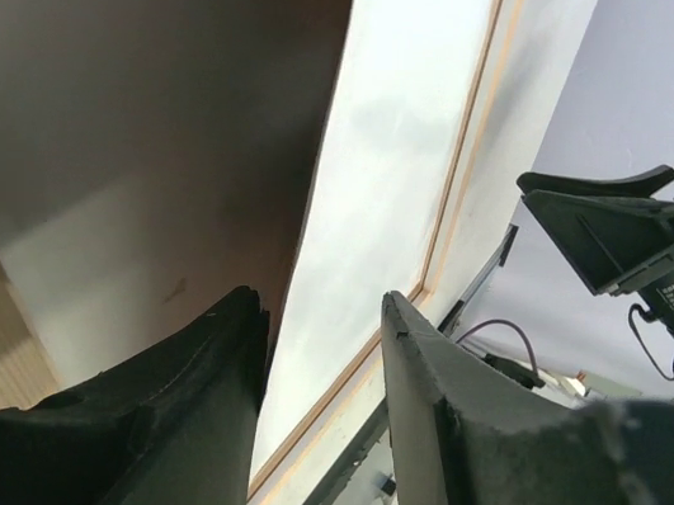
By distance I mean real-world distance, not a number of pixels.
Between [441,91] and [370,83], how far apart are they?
3.71 inches

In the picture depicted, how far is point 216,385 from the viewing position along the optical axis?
0.094 metres

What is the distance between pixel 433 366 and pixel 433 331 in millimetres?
17

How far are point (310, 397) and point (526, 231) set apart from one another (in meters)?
0.661

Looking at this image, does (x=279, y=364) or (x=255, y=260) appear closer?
(x=255, y=260)

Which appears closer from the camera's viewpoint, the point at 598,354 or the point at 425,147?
the point at 425,147

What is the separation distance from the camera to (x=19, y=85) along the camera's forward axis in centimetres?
11.8

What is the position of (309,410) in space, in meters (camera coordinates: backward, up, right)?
(-0.408, -0.116, -0.020)

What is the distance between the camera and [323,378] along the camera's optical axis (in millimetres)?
404

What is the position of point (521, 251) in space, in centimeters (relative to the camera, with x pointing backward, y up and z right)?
(-97.1, 0.1, 32.6)

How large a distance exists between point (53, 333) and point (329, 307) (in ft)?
0.653

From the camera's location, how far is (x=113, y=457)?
0.178 ft

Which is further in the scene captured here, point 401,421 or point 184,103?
point 184,103

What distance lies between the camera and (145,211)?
0.170 metres

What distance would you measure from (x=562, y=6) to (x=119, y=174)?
0.491 m

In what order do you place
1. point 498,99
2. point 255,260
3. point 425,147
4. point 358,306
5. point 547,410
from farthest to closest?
point 498,99, point 358,306, point 425,147, point 255,260, point 547,410

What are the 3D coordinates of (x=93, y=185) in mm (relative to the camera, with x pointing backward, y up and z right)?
(-148, 18, -66)

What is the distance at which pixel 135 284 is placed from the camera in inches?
7.21

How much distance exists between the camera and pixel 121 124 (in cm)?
14.7

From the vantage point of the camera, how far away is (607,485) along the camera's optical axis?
31 millimetres

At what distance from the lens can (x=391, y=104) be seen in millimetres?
279

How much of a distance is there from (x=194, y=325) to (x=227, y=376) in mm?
15

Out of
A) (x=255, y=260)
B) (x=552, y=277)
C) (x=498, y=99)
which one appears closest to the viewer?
(x=255, y=260)
